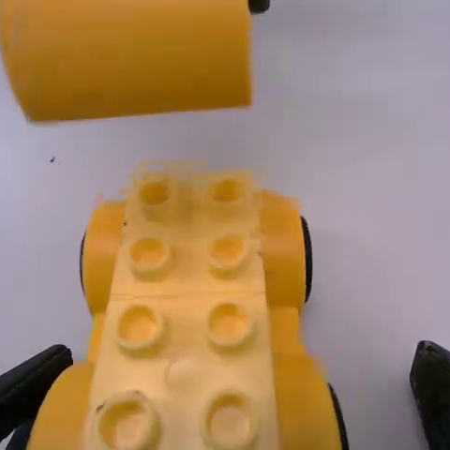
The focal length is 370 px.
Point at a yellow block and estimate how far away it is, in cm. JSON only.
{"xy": [82, 58], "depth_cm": 4.8}
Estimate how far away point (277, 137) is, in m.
0.167
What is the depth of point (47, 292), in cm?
11.7
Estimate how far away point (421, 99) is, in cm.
18.7
